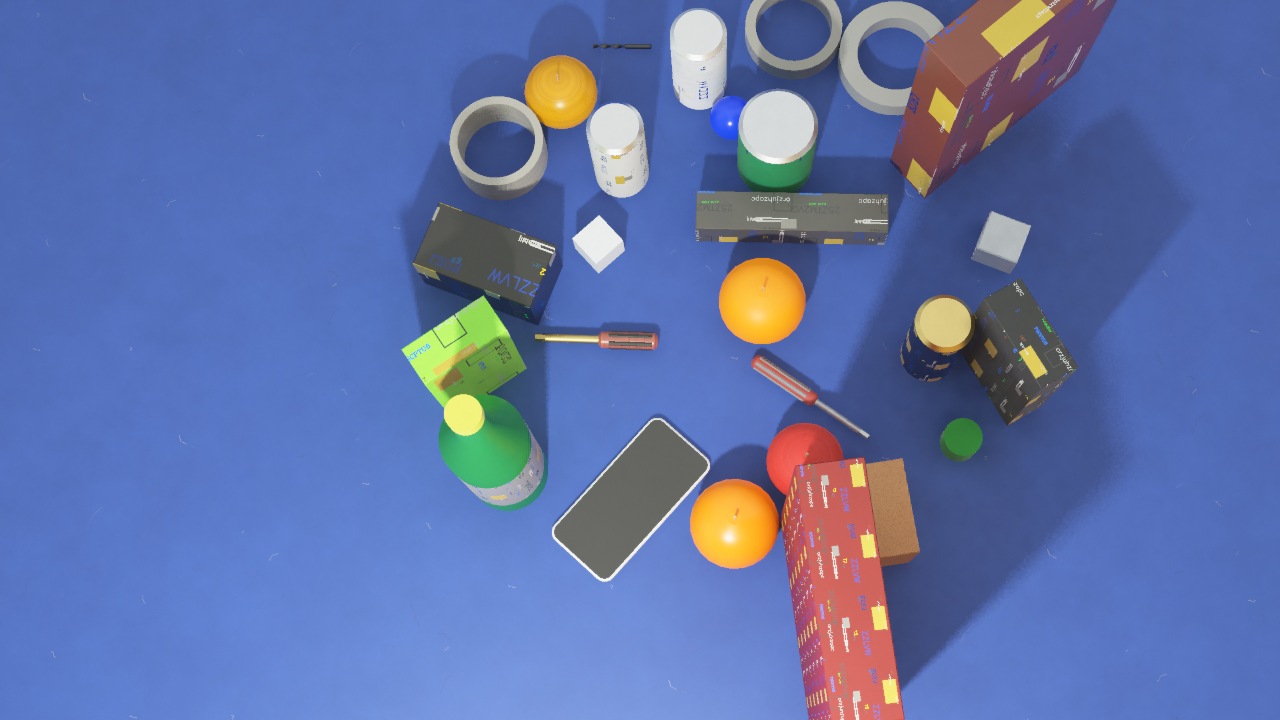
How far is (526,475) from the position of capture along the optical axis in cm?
151.5

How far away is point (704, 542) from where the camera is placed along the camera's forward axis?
1556 mm

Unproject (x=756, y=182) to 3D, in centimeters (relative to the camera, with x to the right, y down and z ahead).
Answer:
(11.3, -17.2, 165.3)

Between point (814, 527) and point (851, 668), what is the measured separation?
0.355 ft

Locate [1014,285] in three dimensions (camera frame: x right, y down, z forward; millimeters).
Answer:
(323, -64, 1474)

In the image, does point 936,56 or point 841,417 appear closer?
point 936,56

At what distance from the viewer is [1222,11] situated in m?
1.708

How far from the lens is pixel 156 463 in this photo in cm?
165.7

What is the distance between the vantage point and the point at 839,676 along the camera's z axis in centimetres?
127.0

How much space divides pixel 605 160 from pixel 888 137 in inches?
11.85

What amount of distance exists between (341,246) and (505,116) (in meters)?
0.208

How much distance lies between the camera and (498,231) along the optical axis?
1.616 metres

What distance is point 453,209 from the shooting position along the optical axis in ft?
5.324

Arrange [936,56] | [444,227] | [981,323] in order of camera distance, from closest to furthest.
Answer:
1. [936,56]
2. [981,323]
3. [444,227]

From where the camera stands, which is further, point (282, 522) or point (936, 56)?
point (282, 522)

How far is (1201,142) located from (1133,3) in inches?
6.24

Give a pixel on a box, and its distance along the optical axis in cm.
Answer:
(465, 354), 150.1 cm

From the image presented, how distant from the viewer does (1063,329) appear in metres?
1.645

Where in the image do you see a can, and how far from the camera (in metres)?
(937, 337), 1.512 metres
